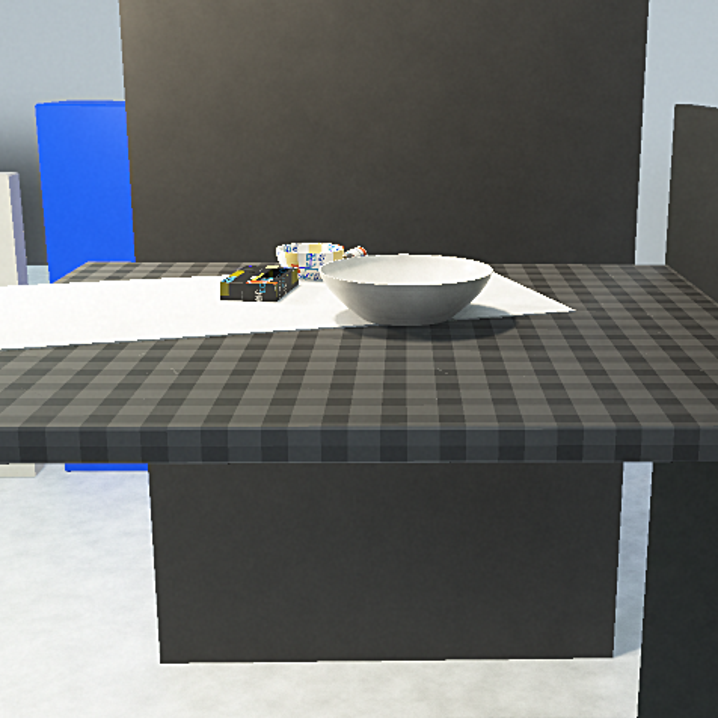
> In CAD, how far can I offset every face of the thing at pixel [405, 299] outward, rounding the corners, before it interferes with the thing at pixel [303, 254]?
About 12.0 centimetres.
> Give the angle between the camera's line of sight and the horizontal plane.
About 15°.
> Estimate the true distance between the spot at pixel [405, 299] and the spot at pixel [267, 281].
About 22.1 centimetres.
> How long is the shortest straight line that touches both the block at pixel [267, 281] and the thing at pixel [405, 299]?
About 7.3 centimetres.
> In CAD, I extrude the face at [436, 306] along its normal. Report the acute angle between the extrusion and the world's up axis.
About 47°.
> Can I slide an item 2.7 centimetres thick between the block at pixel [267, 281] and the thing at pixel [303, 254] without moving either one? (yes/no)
No.
